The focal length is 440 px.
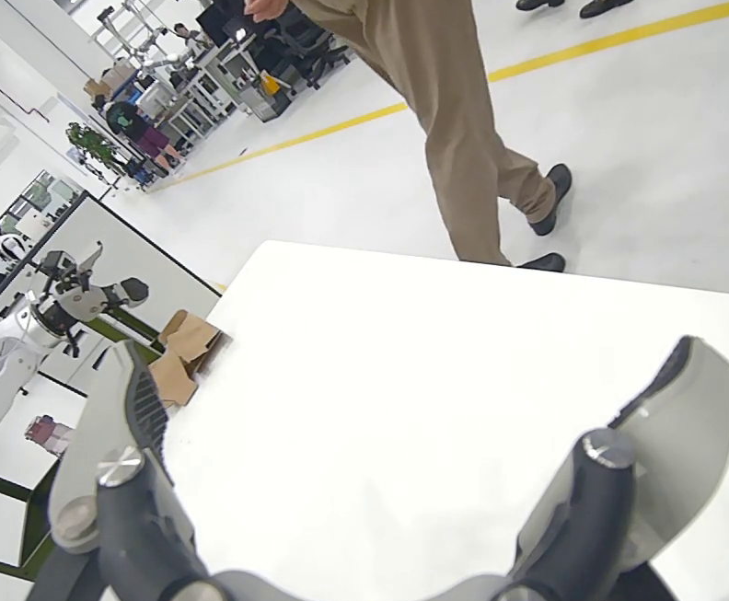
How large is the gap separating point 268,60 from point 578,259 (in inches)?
147.67

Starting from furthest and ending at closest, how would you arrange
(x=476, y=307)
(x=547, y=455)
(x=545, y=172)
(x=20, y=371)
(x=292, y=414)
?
1. (x=545, y=172)
2. (x=20, y=371)
3. (x=292, y=414)
4. (x=476, y=307)
5. (x=547, y=455)

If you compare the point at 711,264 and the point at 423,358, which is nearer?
the point at 423,358

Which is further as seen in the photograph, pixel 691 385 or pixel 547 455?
pixel 547 455

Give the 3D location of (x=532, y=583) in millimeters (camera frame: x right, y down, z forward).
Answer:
(24, 41, 60)

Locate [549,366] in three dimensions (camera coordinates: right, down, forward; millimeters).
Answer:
(141, 50, 326)

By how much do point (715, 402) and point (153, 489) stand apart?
104 mm

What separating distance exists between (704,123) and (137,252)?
74.53 inches

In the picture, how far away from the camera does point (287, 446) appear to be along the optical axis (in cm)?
47.1

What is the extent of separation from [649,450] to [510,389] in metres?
0.274

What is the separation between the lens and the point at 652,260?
100.7 cm

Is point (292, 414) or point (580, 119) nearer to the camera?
point (292, 414)

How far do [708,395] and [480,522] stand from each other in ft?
0.840

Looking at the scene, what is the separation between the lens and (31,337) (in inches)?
24.90

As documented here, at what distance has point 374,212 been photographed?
2.013 metres

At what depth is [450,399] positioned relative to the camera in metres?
0.369

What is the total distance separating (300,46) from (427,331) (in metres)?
4.067

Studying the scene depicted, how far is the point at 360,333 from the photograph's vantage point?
50.6 cm

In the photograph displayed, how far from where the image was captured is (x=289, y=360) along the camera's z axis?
0.567 m

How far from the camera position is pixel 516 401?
32.8 centimetres

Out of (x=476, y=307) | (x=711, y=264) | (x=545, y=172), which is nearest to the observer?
(x=476, y=307)

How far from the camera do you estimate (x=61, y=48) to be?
14.838 feet

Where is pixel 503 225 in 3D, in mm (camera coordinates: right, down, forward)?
(461, -255, 1446)
